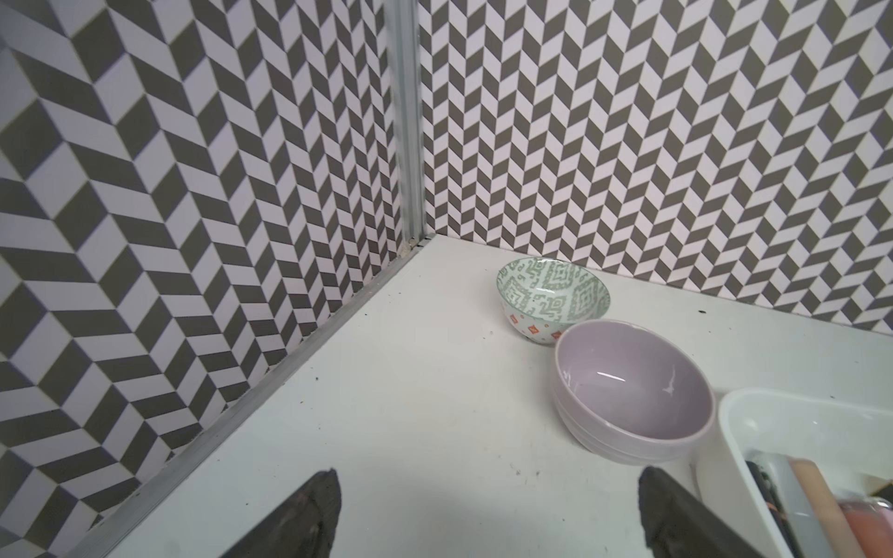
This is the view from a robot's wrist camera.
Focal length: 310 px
the lilac bowl near (634, 400) lateral position vs fingertips: Right 147mm
axial distance tip to the lilac bowl near (634, 400): 157mm
